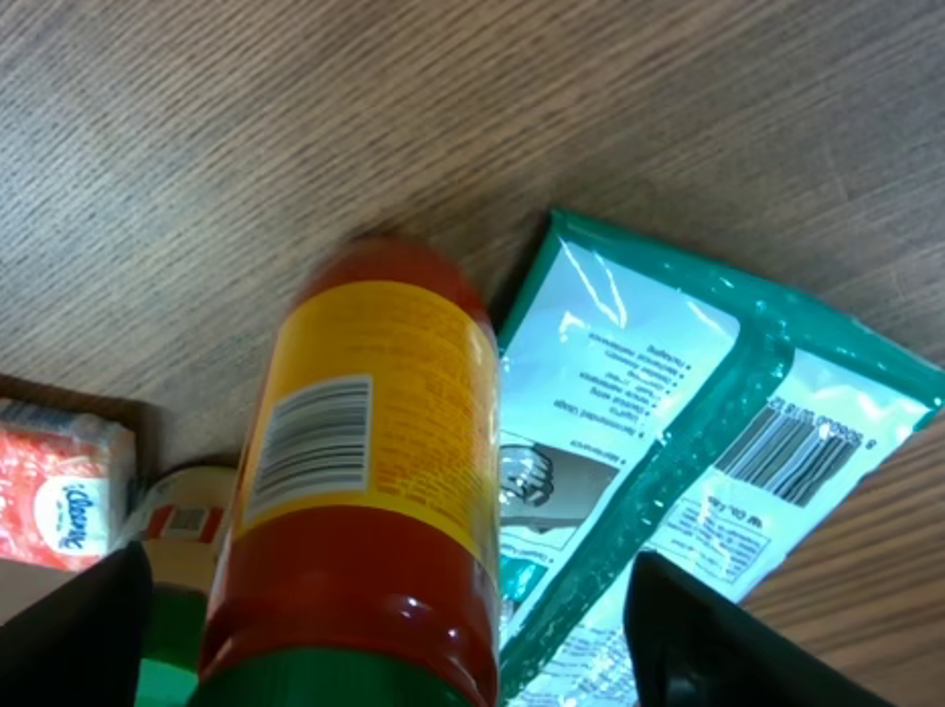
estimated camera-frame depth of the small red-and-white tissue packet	22 cm.
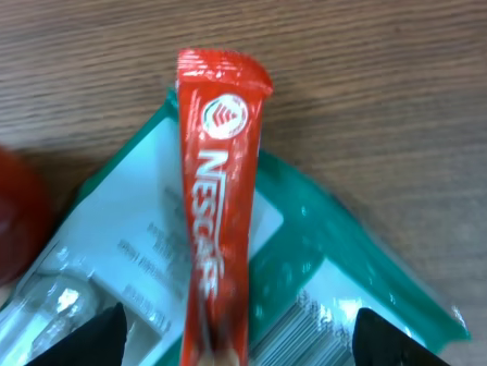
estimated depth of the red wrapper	11 cm.
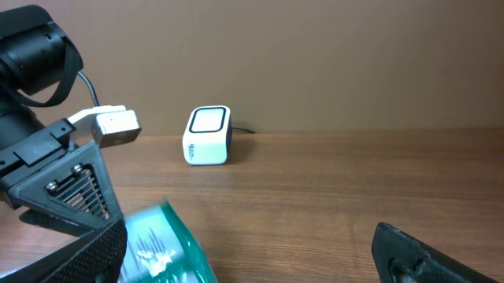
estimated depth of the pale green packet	24 cm.
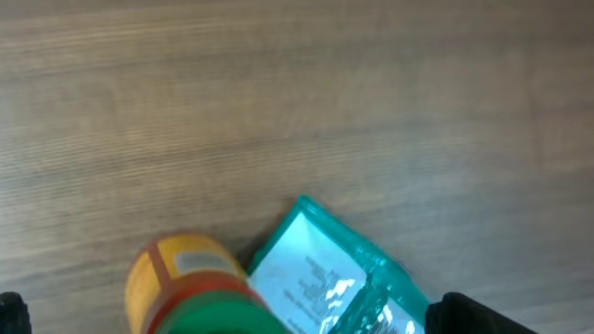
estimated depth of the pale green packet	26 cm.
